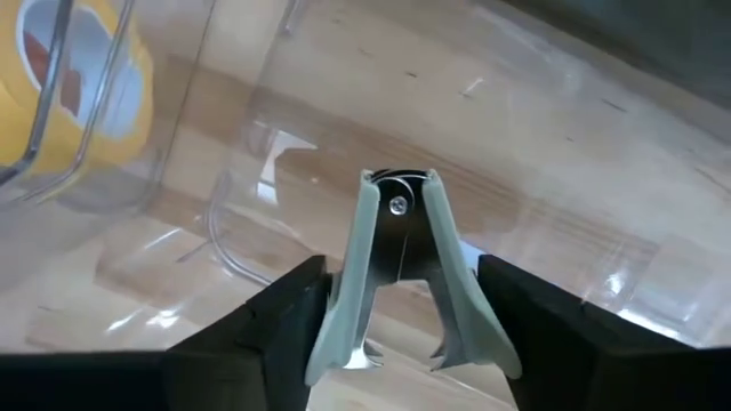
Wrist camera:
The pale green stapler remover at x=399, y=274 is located 1.1cm from the end effector's fingertips.
